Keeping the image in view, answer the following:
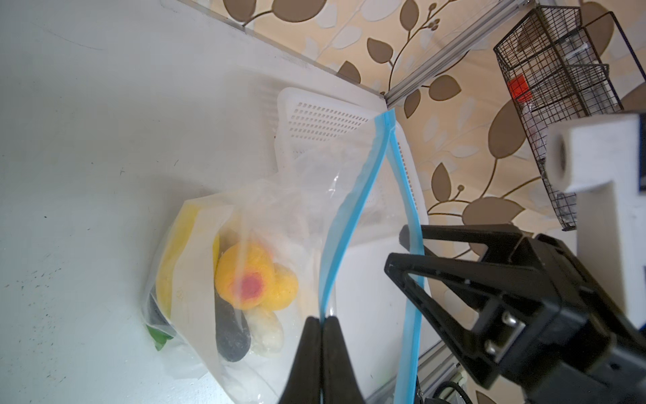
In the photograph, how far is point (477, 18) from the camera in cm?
58.8

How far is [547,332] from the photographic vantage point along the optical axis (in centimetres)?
10.5

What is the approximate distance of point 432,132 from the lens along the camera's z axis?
0.709 m

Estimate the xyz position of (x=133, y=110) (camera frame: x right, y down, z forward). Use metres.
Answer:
(-0.266, -0.120, 0.316)

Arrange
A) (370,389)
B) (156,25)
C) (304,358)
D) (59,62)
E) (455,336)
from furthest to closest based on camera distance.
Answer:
(370,389), (156,25), (59,62), (455,336), (304,358)

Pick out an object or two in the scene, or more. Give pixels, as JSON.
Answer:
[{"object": "blue zipper", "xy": [349, 216]}]

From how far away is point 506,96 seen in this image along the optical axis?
0.564 meters

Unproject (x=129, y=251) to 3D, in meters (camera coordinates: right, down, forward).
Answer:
(-0.236, 0.057, 0.274)

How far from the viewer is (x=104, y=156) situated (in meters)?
0.283

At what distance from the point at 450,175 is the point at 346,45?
0.449 metres

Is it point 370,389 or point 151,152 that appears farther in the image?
point 370,389

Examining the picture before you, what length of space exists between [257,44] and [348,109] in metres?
0.246

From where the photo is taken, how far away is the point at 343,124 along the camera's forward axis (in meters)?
0.483

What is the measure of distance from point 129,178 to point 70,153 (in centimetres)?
5.9

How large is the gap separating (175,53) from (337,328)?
1.546 feet

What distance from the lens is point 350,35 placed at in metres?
0.566

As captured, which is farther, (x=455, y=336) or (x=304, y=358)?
(x=455, y=336)

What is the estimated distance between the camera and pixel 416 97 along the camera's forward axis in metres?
0.752
